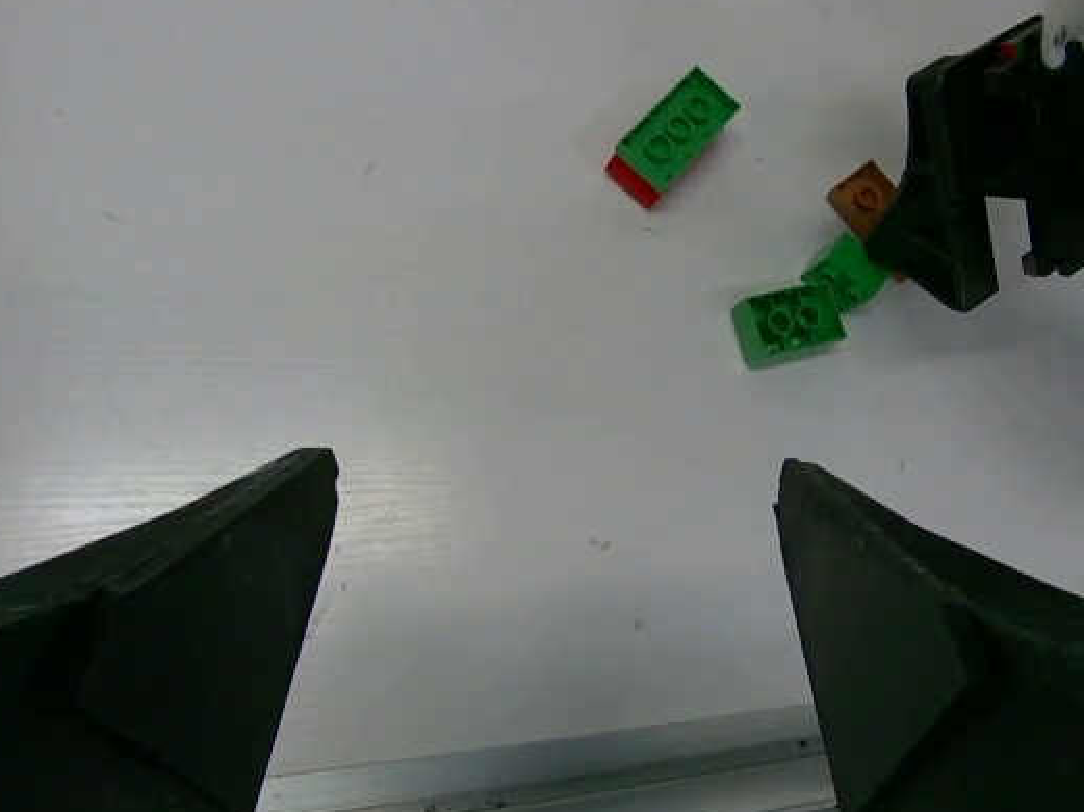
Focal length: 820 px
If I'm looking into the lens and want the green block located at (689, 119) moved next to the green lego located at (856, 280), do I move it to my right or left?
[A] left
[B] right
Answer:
A
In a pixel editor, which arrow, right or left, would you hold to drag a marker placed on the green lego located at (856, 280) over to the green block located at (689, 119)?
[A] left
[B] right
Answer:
A
